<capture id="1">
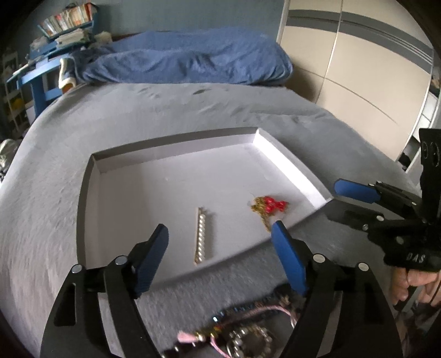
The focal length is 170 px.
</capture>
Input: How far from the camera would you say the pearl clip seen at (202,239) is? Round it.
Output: 17 cm.
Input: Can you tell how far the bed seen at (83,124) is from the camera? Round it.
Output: 32 cm.
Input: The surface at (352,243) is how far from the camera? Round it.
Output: 18 cm.
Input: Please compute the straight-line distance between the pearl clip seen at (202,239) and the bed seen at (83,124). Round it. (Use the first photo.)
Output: 43 cm.
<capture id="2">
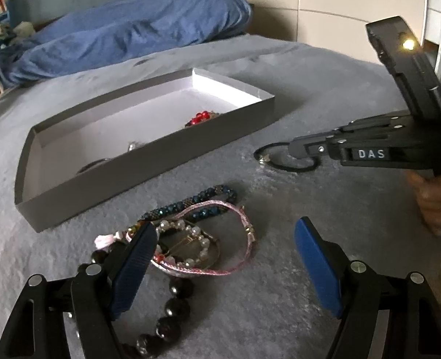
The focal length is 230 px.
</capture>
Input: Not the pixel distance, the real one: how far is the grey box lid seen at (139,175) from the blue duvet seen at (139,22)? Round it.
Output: 102 cm.
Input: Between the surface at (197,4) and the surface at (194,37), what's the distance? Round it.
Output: 20 cm.
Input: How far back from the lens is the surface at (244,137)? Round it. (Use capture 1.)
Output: 30 cm.
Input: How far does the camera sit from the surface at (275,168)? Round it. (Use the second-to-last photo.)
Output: 27 cm.
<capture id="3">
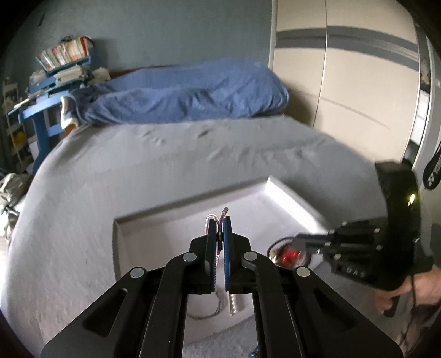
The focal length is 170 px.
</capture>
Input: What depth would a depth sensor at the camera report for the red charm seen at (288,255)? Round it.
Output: 20 cm.
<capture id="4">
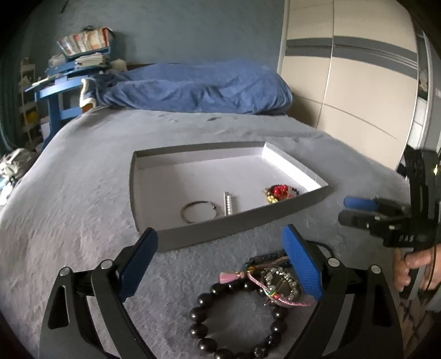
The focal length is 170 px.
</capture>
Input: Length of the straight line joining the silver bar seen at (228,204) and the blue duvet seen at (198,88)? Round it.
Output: 91 cm.
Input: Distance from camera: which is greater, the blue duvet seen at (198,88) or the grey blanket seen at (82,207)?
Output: The blue duvet.
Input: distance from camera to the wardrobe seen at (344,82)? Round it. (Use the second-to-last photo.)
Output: 90 cm.
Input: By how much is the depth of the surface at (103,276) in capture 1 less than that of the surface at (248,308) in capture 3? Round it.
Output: 10 cm.
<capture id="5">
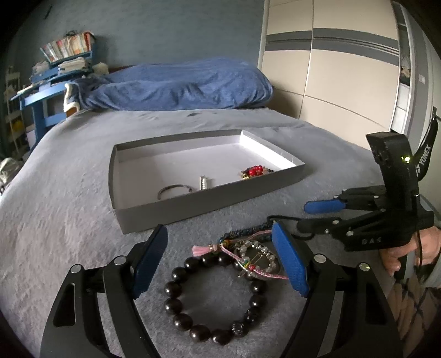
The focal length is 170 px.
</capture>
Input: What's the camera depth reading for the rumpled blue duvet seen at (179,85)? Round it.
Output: 90 cm.
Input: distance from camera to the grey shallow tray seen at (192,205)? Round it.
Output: 18 cm.
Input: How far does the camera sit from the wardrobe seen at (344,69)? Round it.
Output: 85 cm.
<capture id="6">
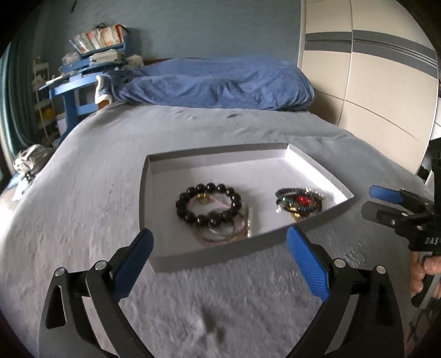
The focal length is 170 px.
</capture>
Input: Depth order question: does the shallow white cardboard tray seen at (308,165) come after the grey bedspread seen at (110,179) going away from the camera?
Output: Yes.
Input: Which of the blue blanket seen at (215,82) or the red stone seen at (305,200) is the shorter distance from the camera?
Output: The red stone.
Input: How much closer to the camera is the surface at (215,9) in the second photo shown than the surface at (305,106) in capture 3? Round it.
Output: 56 cm.
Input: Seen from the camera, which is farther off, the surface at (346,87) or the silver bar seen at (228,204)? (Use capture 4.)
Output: The surface at (346,87).
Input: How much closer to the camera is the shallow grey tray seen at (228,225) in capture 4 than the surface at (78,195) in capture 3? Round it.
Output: 12 cm.
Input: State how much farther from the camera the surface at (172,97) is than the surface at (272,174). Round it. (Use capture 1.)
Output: 22 cm.
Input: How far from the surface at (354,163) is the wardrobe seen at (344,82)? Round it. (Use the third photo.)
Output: 96 cm.
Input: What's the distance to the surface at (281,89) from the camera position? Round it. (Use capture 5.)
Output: 159 cm.
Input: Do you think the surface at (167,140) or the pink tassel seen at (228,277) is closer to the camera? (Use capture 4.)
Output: The pink tassel seen at (228,277).
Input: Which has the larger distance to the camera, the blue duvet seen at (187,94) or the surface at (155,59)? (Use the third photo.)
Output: The surface at (155,59).
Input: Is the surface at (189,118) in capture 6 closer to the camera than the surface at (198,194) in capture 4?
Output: No.
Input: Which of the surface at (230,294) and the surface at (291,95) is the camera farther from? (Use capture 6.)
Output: The surface at (291,95).
